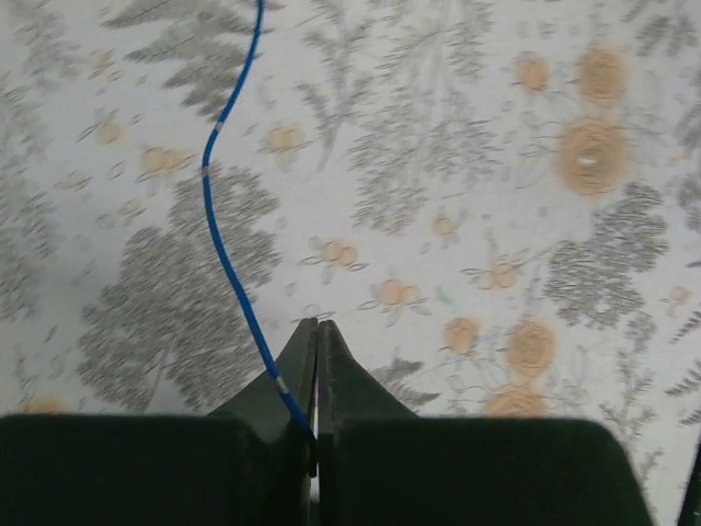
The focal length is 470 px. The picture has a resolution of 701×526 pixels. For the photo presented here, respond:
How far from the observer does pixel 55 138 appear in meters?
0.212

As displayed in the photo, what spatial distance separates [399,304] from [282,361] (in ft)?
0.474

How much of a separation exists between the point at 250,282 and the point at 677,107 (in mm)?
246

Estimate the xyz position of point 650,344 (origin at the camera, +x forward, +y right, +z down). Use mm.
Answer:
(268, 166, 45)

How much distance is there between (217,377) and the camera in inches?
9.09

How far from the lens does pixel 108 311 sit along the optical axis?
0.221m

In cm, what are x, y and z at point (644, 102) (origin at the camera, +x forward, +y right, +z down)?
(25.8, 15.6, -8.5)

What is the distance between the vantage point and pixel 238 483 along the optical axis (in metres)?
0.032

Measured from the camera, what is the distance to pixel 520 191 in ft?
0.821

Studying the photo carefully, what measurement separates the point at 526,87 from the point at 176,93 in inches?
6.90

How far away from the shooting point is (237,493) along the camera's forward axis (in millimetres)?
32

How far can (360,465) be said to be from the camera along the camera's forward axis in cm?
3.4

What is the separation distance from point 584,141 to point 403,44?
10.8 cm

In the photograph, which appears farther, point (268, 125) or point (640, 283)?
point (640, 283)

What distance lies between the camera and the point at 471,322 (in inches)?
9.85

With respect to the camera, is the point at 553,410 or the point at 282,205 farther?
the point at 553,410
